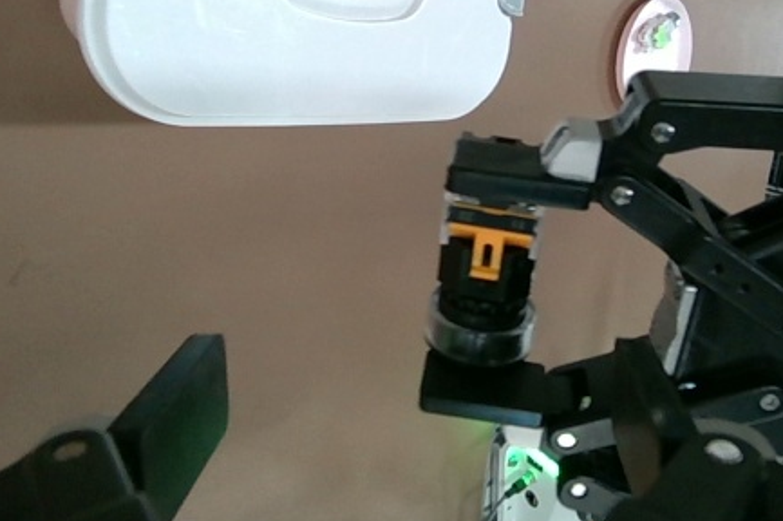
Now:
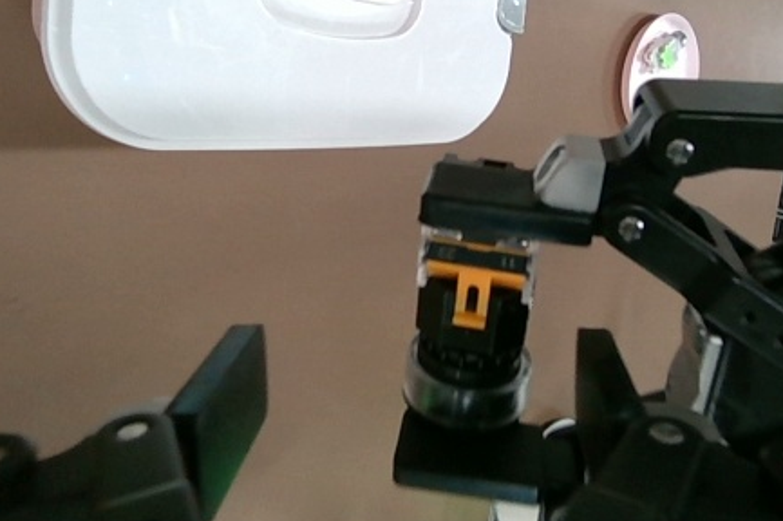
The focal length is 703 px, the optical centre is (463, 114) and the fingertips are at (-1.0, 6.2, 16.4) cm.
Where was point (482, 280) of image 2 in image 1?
[496, 239]
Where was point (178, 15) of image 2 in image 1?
[202, 1]
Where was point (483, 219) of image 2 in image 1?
[498, 188]
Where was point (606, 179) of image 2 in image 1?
[602, 155]
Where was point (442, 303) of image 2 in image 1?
[460, 258]
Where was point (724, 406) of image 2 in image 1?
[697, 344]
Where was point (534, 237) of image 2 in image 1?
[540, 203]
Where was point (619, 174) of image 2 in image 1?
[613, 150]
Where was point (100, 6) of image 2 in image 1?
out of view
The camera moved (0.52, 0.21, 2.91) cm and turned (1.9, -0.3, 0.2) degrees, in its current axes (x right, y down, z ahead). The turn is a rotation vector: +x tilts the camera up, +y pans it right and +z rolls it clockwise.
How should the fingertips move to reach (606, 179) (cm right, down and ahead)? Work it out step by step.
Same point in image 1: (602, 155)
Lens distortion: small
Without the rotation = (602, 155) rotated by (-1.9, 0.3, -0.2) degrees = (606, 178)
Shift in y = 178 - 179 = -1 px, too small to triangulate
Estimated depth ≈ 15.5 cm
Right of the camera = (x - centre x) · depth / focal length = (606 - 463) · 15.5 / 703 = 3.2 cm
Down from the camera = (y - centre y) · depth / focal length = (179 - 114) · 15.5 / 703 = 1.4 cm
From the fingertips = (right, down, depth) - fingertips = (3.2, 1.4, 15.5) - (-1.0, 6.2, 16.4) = (4.2, -4.8, -0.9) cm
If I closed now, would that point be between the fingertips? no
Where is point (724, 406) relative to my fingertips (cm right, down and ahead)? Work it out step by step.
Same point in image 1: (697, 344)
Lens distortion: small
Without the rotation = (697, 344) rotated by (-1.9, 0.3, -0.2) degrees = (705, 370)
Shift in y = 370 - 406 = -36 px
Pixels from centre = 370 - 114 = 256 px
Depth = (focal length · move down - pixels from centre · move ahead) / shift = (703 · 0.21 - 256 · 2.91) / (-36) = (147.63 - 744.96) / (-36) = -597.33 / (-36) = 16.6 cm
Right of the camera = (x - centre x) · depth / focal length = (724 - 463) · 16.6 / 703 = 6.2 cm
Down from the camera = (y - centre y) · depth / focal length = (406 - 114) · 16.6 / 703 = 6.9 cm
From the fingertips = (right, down, depth) - fingertips = (6.2, 6.9, 16.6) - (-1.0, 6.2, 16.4) = (7.2, 0.7, 0.2) cm
If I closed now, would that point be between the fingertips? no
